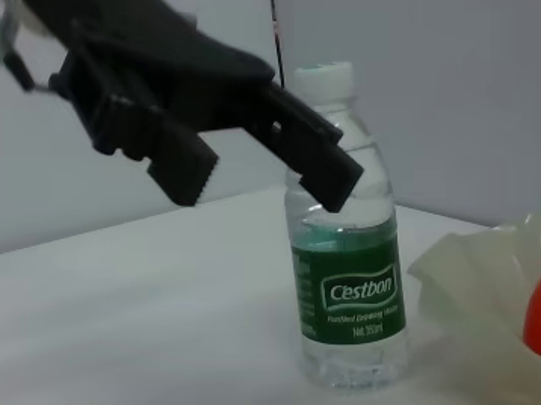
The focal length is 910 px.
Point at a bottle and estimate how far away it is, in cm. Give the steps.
Pixel: (346, 256)
Edges: (289, 232), (397, 219)
Apparent span = √((397 − 289)² + (232 − 219)²) = 109 px
Physical span ≈ 5.8 cm
Depth = focal length × physical span ÷ apparent span = 910 × 5.8 ÷ 109 = 48.4 cm
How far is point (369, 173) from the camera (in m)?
0.48
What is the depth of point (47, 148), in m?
0.92
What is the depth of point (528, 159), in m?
0.71
